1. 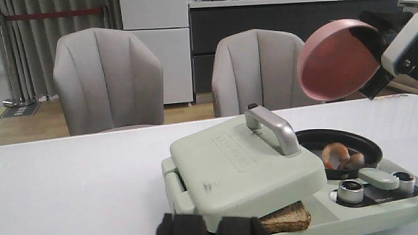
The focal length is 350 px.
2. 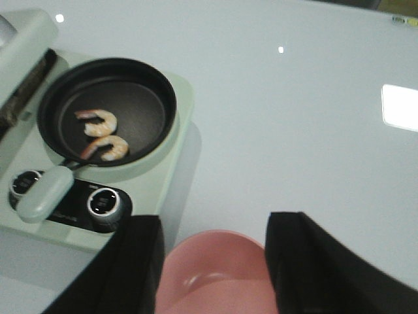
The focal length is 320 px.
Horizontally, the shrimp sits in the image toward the left.
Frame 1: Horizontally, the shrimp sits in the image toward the right.
